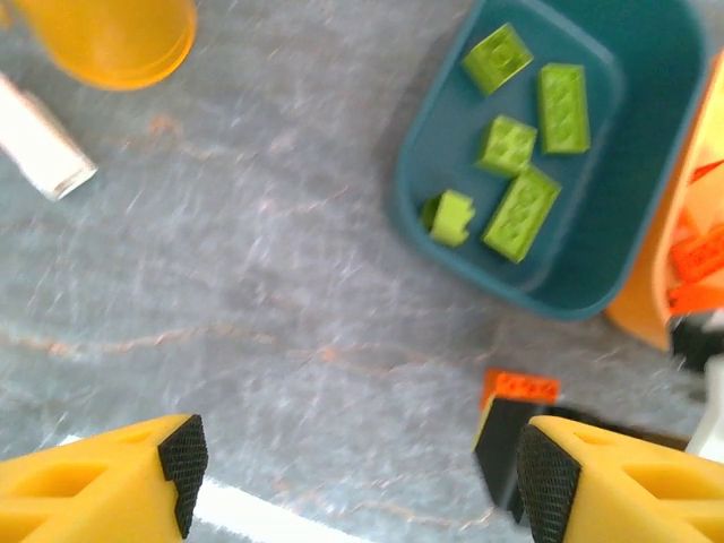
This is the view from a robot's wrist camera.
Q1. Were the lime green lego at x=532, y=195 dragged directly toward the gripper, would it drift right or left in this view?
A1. Left

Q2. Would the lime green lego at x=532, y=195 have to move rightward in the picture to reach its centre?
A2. No

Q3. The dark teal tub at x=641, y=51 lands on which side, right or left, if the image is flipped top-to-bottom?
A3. Right

